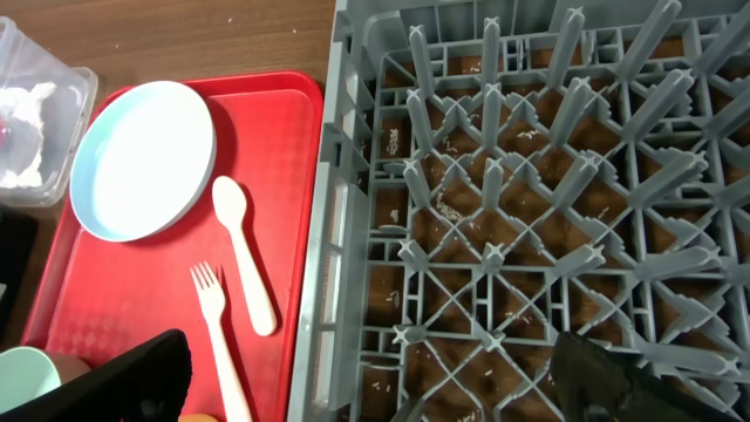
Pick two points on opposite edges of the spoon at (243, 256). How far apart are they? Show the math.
True span ~ 16.0 cm
Endpoints: (223, 175), (263, 336)
Span in pixels = sqrt((263 - 223)**2 + (336 - 175)**2) = 166 px
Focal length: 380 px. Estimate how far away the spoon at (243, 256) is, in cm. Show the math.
Depth = focal length * true span / span in pixels = 380 * 16.0 / 166 = 36.6 cm
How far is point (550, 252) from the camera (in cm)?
28.6
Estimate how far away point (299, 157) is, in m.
0.376
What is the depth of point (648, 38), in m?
0.262
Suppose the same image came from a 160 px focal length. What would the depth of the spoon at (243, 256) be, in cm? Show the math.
Depth = focal length * true span / span in pixels = 160 * 16.0 / 166 = 15.4 cm
